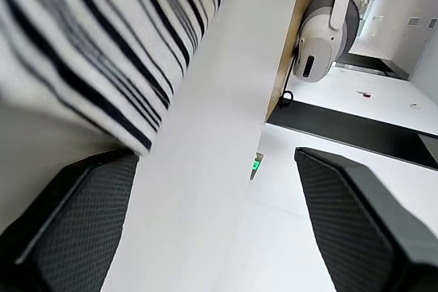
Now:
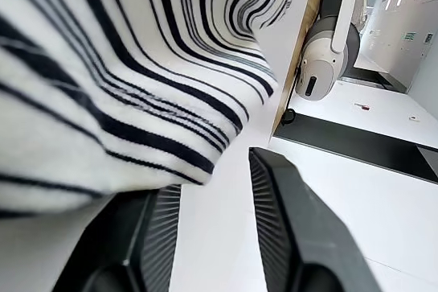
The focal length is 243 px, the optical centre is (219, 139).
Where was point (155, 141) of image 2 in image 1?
moved
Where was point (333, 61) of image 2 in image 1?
[331, 39]
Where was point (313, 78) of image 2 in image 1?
[311, 58]
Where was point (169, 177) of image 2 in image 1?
moved
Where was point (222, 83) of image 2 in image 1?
moved
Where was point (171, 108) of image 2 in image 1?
moved
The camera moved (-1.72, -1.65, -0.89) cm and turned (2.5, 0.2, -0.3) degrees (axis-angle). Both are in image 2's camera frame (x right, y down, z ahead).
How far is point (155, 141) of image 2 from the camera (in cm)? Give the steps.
Match in image 1: it moved, so can't triangulate
Depth by eye: about 6.7 cm
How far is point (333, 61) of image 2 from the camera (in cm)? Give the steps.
Match in image 1: (331, 39)
Lens distortion: small
With the camera's turn undone = (331, 39) rotated by (-2.5, -0.2, 0.3) degrees = (329, 52)
Shift in y = 52 - 61 = -9 px, too small to triangulate
Depth by eye: about 46.4 cm
